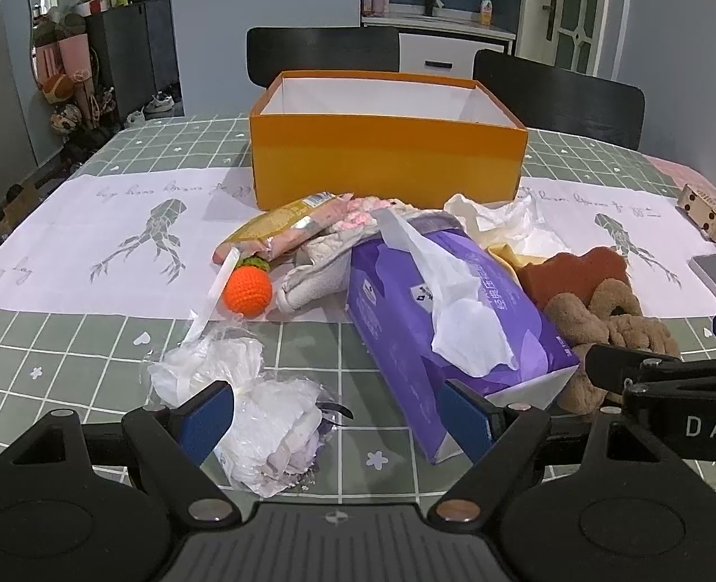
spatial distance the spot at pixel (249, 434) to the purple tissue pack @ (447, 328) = 0.124 meters
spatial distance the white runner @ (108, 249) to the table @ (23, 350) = 0.172 meters
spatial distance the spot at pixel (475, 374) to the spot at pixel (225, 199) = 0.428 meters
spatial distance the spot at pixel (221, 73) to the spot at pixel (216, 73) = 0.028 meters
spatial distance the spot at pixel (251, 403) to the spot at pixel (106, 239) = 0.364 meters
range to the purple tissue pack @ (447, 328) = 0.232 meters
